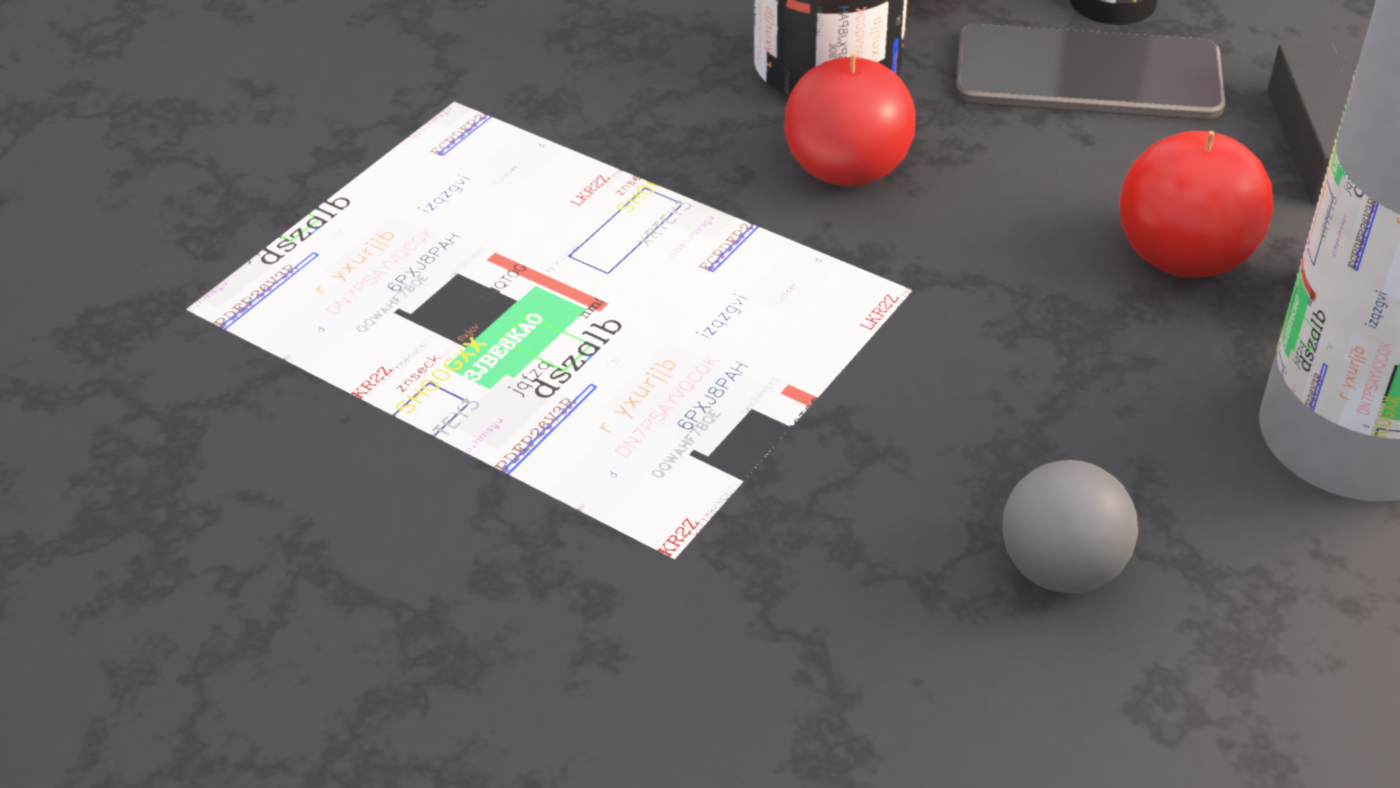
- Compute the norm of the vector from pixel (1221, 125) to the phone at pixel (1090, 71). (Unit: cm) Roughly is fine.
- 8 cm
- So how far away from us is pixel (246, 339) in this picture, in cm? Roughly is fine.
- 89 cm
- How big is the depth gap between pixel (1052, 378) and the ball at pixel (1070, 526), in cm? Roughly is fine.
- 13 cm
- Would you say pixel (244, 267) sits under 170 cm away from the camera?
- Yes
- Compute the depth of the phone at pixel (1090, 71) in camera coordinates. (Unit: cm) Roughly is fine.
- 103 cm
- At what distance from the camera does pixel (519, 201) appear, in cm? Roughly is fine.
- 97 cm
